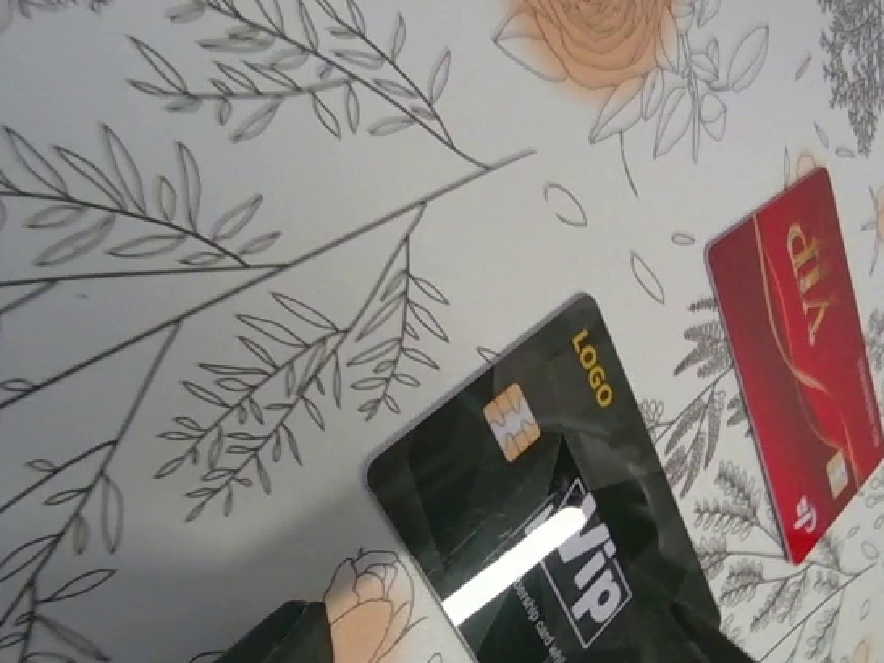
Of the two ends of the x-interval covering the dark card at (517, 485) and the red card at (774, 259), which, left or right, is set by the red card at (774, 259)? right
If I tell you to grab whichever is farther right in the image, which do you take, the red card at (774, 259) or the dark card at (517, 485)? the red card
